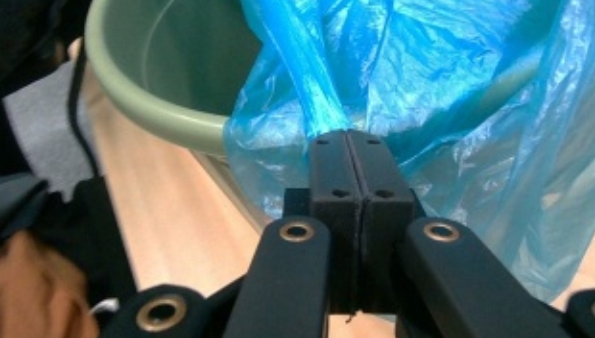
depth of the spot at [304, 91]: 13 centimetres.
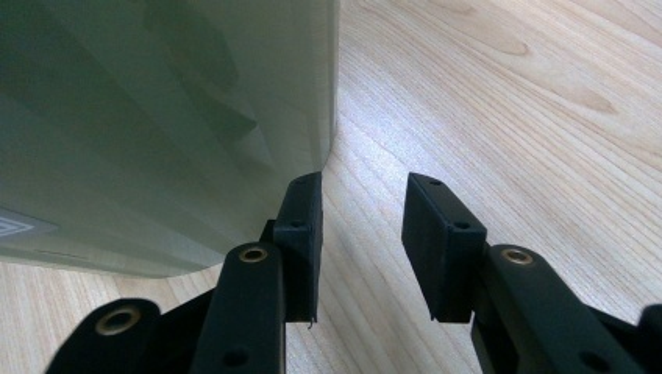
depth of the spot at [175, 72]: 7 centimetres.
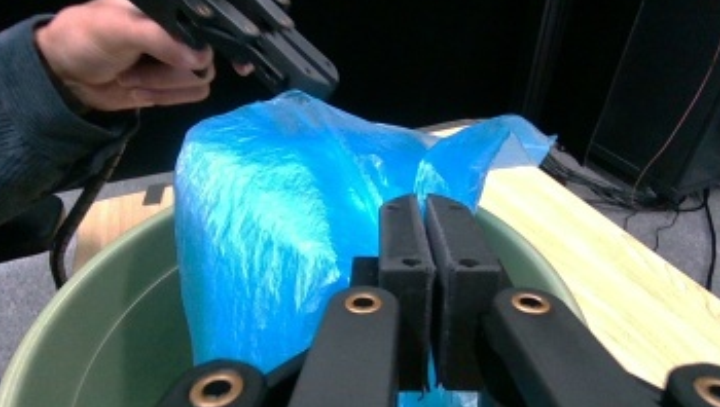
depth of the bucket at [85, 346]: 19 centimetres.
